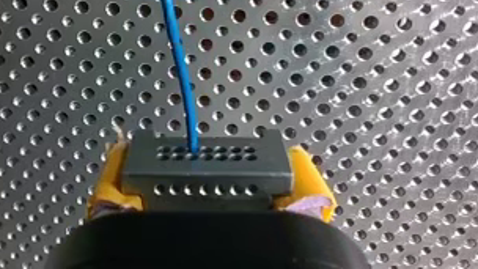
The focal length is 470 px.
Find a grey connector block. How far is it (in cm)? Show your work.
Location: (228, 178)
Endpoints: (123, 170), (291, 170)
Span in pixels = 291 - 123 = 168 px
Physical span: about 4.1 cm
Distance = focal length * physical span / span in pixels = 470 * 4.1 / 168 = 11.5 cm
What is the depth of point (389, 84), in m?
0.312
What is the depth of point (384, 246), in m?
0.357
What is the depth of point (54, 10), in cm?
30.6
